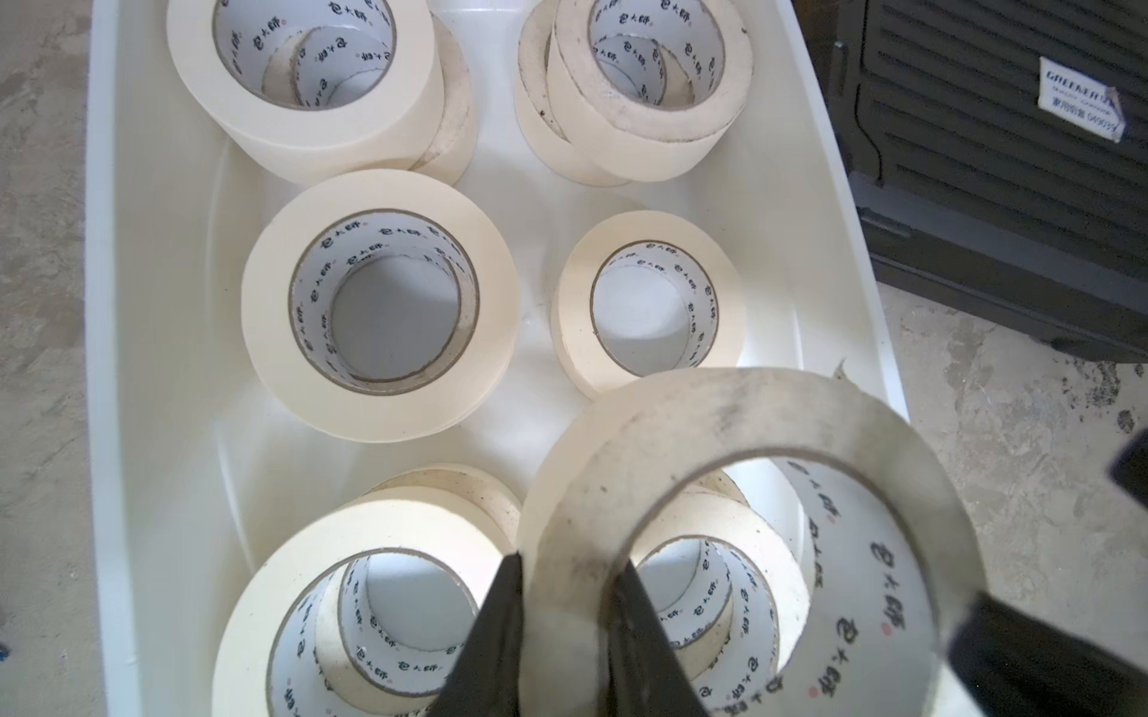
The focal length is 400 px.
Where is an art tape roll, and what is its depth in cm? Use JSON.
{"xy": [372, 215], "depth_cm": 18.6}
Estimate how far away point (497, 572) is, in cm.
8.7
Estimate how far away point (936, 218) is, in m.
0.24
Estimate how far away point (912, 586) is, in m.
0.09
